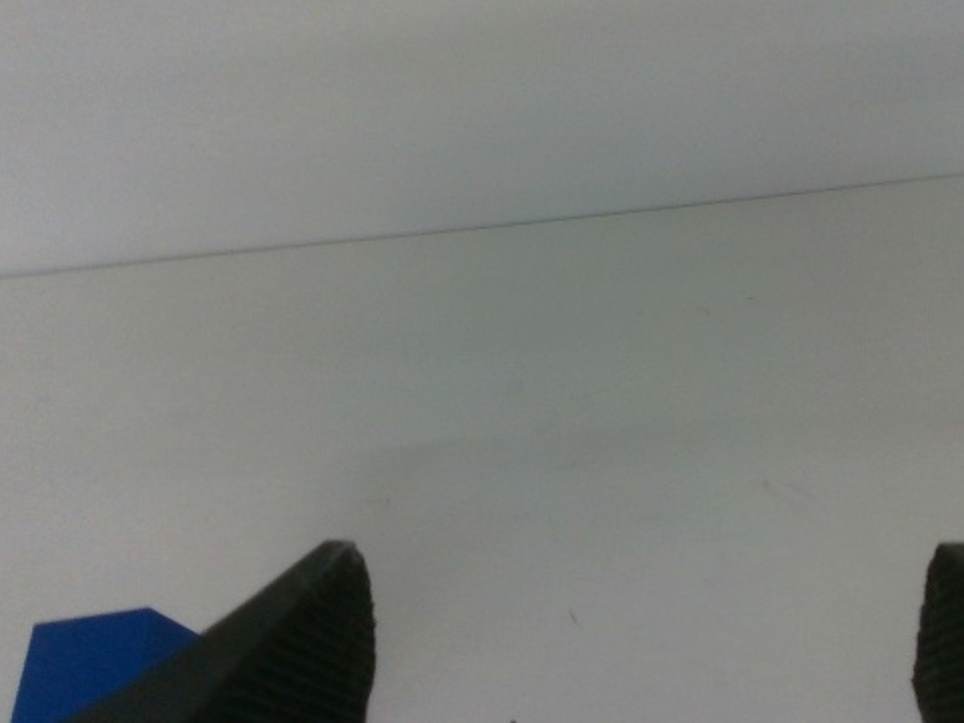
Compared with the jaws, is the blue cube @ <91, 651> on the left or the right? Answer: That's left.
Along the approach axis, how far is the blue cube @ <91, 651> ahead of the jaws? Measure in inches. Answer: Looks like 7.8 in.
